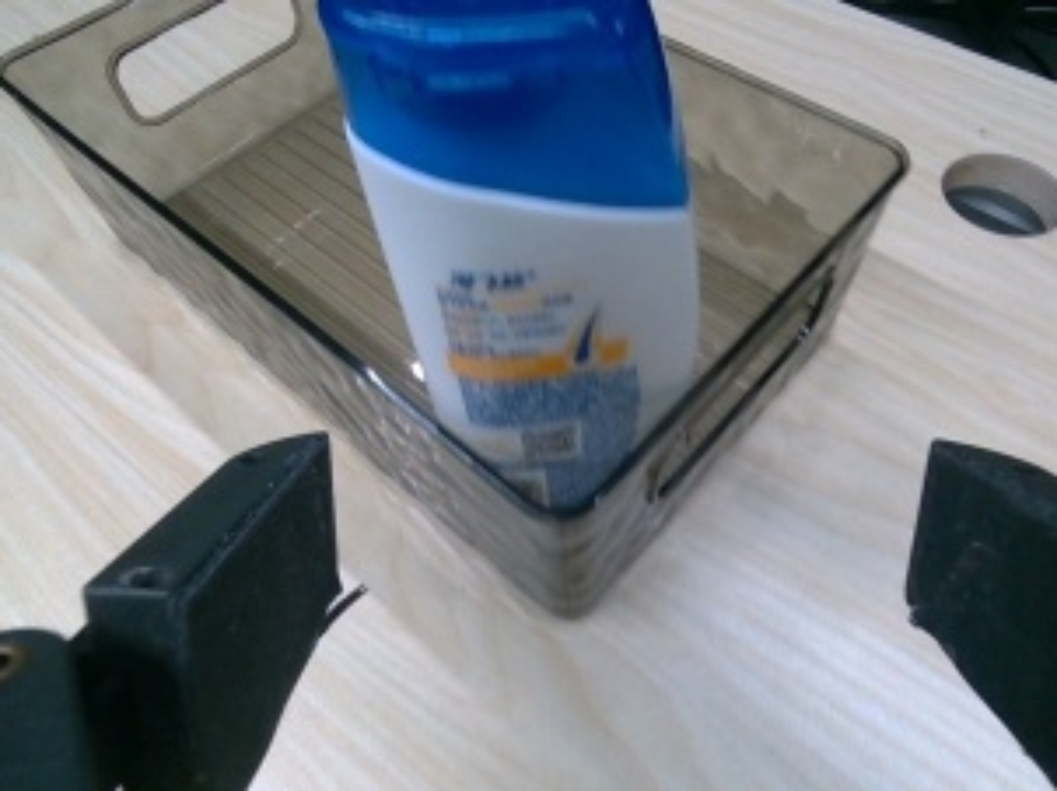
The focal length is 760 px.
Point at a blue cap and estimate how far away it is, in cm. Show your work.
Position in the image: (505, 92)
Edge pixels: (348, 103), (670, 103)
Size in the image = 670 - 348 = 322 px
Physical size ~ 5.4 cm
Distance from the camera = focal length * physical size / size in the image = 760 * 5.4 / 322 = 12.7 cm
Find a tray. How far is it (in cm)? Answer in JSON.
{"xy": [218, 180], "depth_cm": 32.7}
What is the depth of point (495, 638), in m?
0.23
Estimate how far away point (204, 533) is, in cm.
7.2
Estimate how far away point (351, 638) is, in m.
0.23
